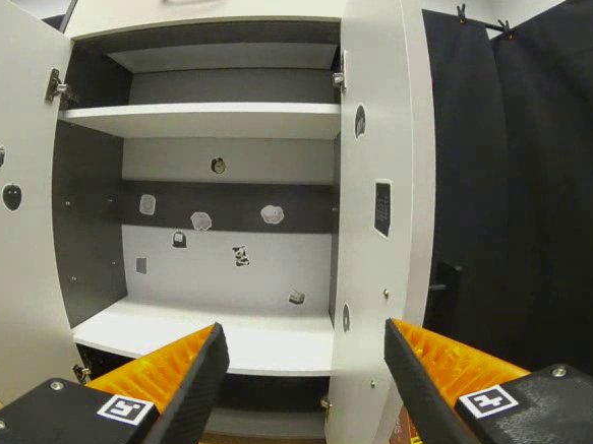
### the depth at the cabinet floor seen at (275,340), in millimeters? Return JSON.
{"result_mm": 665}

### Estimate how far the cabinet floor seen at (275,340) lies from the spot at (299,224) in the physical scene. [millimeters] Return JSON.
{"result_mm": 334}

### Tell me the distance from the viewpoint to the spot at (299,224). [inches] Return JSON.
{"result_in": 32.5}

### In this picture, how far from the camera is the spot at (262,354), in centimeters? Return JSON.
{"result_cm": 60.4}

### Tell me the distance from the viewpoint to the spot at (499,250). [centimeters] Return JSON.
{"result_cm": 118.3}

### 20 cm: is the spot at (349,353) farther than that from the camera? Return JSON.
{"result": true}

